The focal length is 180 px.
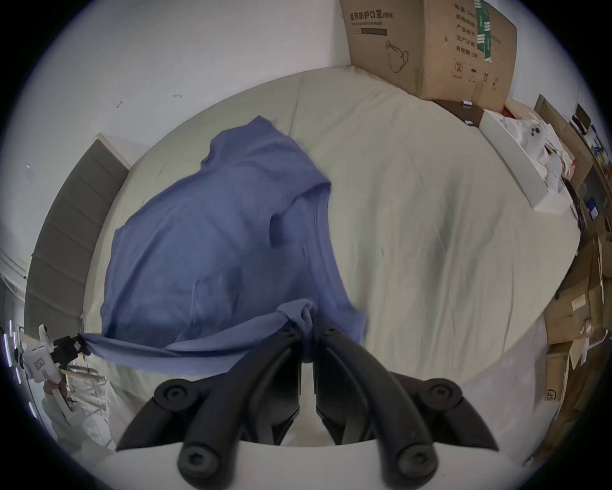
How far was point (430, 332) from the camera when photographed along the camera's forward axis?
0.156 meters

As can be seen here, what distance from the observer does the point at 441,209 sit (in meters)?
0.212

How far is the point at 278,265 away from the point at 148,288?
0.901 feet

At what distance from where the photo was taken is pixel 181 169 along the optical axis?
1.368ft

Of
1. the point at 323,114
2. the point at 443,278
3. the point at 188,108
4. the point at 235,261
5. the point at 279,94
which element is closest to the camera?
the point at 443,278

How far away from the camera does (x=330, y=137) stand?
1.044 ft

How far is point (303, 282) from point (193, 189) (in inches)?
12.26

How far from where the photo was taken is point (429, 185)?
0.761ft

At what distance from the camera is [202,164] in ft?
1.139

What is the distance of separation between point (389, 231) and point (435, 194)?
0.352 ft

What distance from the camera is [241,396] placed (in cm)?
4.3

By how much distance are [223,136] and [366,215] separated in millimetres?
372

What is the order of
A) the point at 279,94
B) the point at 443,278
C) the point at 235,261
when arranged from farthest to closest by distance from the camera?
the point at 279,94 → the point at 235,261 → the point at 443,278

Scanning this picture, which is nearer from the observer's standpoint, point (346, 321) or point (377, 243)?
point (346, 321)

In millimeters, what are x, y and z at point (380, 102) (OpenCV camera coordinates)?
(201, -382, 363)

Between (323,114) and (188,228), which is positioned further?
(323,114)

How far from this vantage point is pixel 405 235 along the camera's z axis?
8.22 inches

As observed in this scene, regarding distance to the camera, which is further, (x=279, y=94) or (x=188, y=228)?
(x=279, y=94)

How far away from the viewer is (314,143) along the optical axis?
12.52 inches

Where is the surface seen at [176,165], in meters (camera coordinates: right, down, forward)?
(-0.410, -0.251, 0.444)

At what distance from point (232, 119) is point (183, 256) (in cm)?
49.6

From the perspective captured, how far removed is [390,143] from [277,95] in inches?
18.90

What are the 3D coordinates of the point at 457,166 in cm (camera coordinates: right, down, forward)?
(27.9, -14.5, 23.7)
